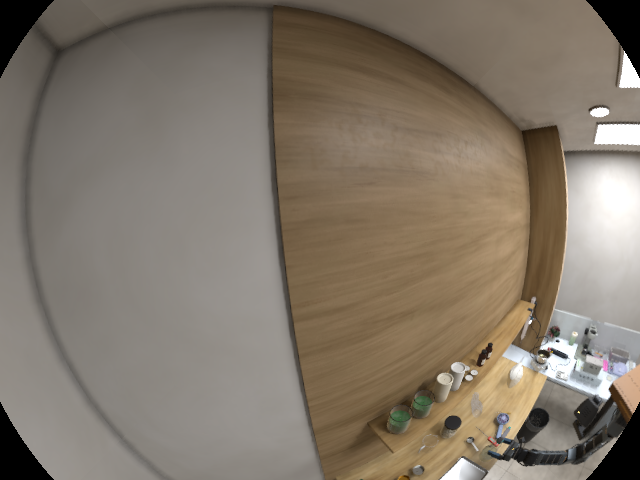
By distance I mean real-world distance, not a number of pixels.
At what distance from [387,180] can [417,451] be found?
1.321 m

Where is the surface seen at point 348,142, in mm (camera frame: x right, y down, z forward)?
(61, -208, 427)

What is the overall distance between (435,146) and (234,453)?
114.3 centimetres

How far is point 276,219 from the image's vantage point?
1.310 feet

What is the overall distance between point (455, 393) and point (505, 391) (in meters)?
0.843

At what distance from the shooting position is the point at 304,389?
462 mm

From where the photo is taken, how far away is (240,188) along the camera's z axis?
14.42 inches

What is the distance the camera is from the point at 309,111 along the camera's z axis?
1.266 feet

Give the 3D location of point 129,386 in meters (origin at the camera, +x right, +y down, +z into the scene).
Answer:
(-0.457, 0.352, 0.285)

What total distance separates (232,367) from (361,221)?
431 mm

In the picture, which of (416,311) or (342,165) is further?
(416,311)

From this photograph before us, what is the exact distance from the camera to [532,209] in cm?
106.3

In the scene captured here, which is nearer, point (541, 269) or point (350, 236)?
point (350, 236)

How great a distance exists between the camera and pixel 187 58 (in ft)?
0.905

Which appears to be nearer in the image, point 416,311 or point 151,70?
point 151,70

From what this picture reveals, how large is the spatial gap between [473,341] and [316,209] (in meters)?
1.058

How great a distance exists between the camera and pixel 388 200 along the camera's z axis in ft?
1.586

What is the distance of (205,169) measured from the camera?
0.336 m

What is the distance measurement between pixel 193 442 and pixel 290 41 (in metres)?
1.089

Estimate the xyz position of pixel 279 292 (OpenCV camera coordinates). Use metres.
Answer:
(-0.081, 0.105, 0.417)

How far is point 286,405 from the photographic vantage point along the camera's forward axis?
1.485ft

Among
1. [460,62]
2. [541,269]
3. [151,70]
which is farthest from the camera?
[541,269]

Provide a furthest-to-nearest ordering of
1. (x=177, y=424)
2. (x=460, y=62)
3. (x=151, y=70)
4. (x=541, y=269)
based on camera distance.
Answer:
(x=541, y=269), (x=460, y=62), (x=177, y=424), (x=151, y=70)
